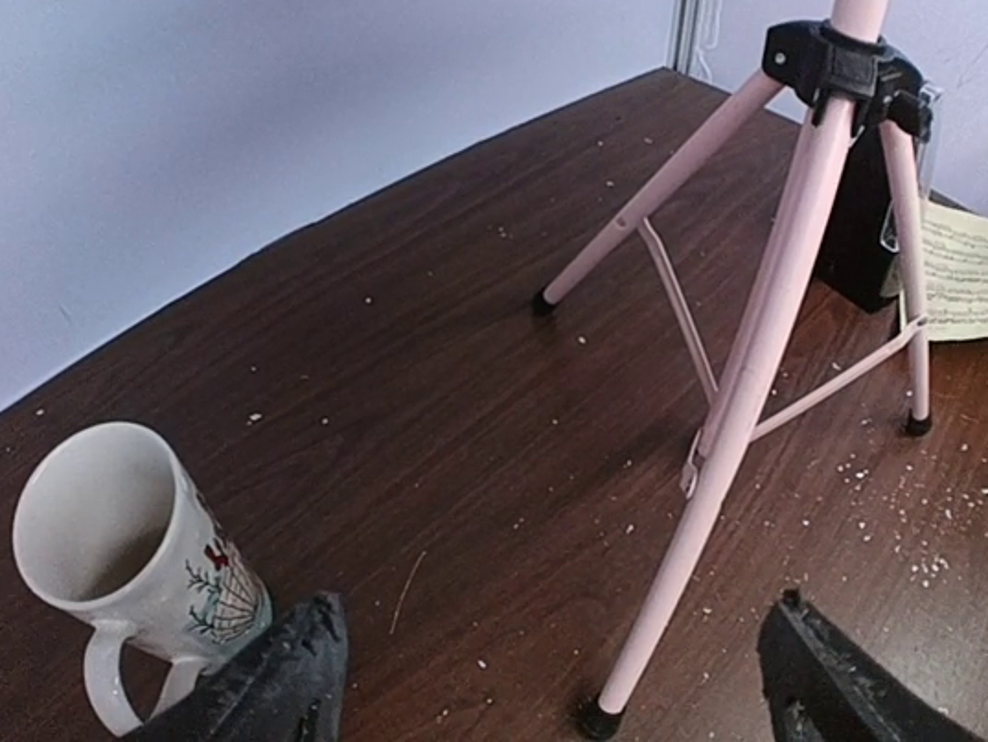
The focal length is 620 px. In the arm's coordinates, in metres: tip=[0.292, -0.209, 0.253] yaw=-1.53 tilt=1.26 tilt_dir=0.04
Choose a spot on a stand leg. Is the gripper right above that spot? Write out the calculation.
Stand leg: at (733, 116)
Going straight down, the gripper lands: below the picture
Offset right in the picture ≈ 0.081 m
Offset up in the picture ≈ 0.227 m
Picture right, in the arm's axes = (cos(yaw), sin(yaw)) = (cos(-1.53), sin(-1.53)) = (0.041, -0.999)
Picture up, in the arm's axes = (-sin(yaw), cos(yaw)) = (0.999, 0.041)
Move = offset right × picture right + offset up × picture up = 0.081 × (0.041, -0.999) + 0.227 × (0.999, 0.041) = (0.230, -0.072) m
Target = tip + move = (0.292, -0.209) + (0.230, -0.072) = (0.522, -0.281) m
Distance to move = √(0.230² + (-0.072)²) = 0.241 m
Lined up (within 0.02 m)? 0.241 ≥ 0.02, so no
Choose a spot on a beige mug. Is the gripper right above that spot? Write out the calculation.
Beige mug: at (122, 547)
Going straight down, the gripper lands: below the picture
Offset right in the picture ≈ -0.224 m
Offset up in the picture ≈ 0.070 m
Picture right, in the arm's axes = (cos(yaw), sin(yaw)) = (cos(-1.53), sin(-1.53)) = (0.041, -0.999)
Picture up, in the arm's axes = (-sin(yaw), cos(yaw)) = (0.999, 0.041)
Move = offset right × picture right + offset up × picture up = -0.224 × (0.041, -0.999) + 0.070 × (0.999, 0.041) = (0.061, 0.227) m
Target = tip + move = (0.292, -0.209) + (0.061, 0.227) = (0.353, 0.018) m
Distance to move = √(0.061² + 0.227²) = 0.235 m
Lined up (within 0.02 m)? 0.235 ≥ 0.02, so no
